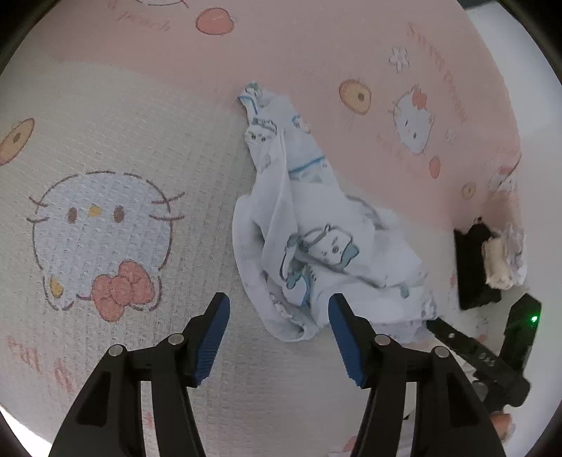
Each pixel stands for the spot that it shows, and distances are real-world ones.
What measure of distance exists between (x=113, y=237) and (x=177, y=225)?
0.06 meters

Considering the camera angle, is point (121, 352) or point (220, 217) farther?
point (220, 217)

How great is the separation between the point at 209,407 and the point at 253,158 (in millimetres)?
263

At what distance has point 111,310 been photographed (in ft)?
0.44

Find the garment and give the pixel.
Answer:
(315,239)

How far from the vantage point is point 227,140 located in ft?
0.74

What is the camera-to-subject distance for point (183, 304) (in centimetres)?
16.7

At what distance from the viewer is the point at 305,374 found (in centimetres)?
20.2

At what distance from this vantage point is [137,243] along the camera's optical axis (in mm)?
159

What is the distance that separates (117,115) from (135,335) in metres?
0.23

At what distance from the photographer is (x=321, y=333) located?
0.22m

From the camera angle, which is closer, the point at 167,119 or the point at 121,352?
the point at 121,352

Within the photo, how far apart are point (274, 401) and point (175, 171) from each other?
0.26m

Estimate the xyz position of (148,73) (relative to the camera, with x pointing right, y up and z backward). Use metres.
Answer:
(-0.177, 0.221, -0.191)

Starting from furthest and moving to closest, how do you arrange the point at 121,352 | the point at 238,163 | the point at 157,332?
the point at 238,163, the point at 157,332, the point at 121,352

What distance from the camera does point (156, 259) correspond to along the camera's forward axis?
0.542ft

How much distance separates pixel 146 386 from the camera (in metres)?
0.12

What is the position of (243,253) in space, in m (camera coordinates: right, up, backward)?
(-0.031, -0.016, -0.189)
